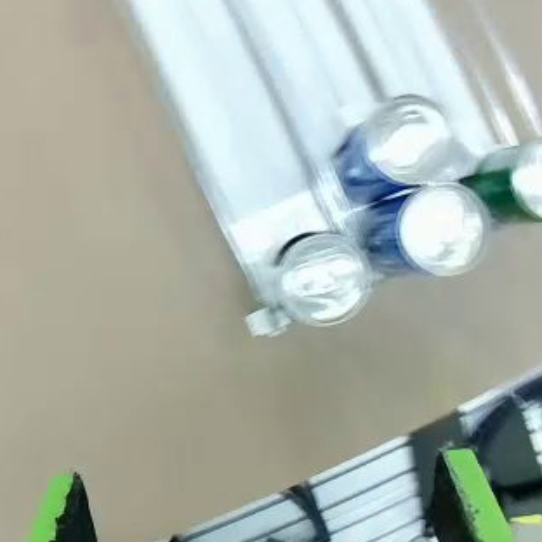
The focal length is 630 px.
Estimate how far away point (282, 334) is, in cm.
48.5
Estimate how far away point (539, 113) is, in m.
0.458
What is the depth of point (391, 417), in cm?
48.9
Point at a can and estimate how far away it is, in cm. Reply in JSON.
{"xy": [431, 228], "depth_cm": 33.2}
